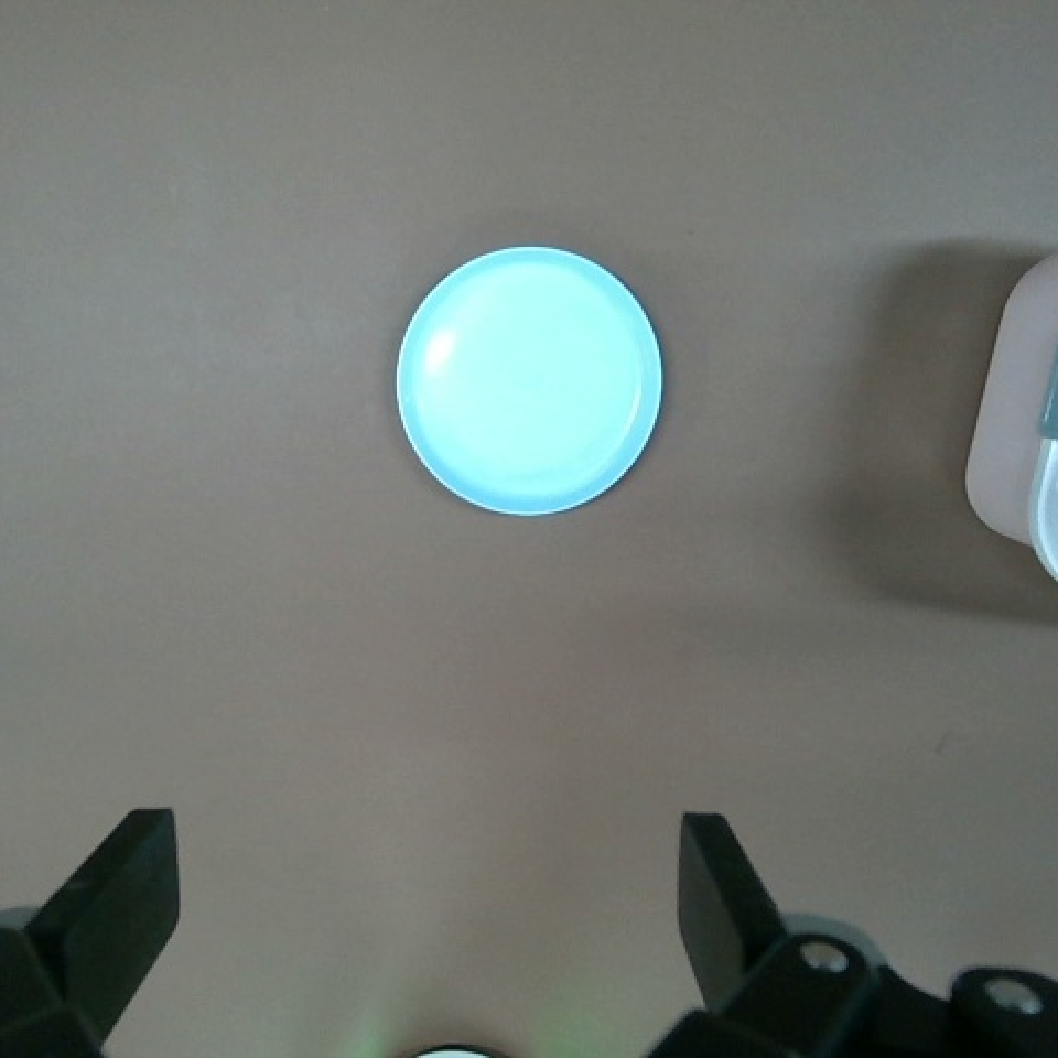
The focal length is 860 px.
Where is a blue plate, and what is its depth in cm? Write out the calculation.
Location: (530, 353)
Edges: (529, 247), (529, 514)
Span in the image = 514 - 247 = 267 px
Real span: about 18.5 cm
Distance = focal length * real span / span in the image = 860 * 18.5 / 267 = 59.6 cm
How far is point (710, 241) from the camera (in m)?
0.593
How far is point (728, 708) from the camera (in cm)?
64.8
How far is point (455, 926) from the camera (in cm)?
69.3
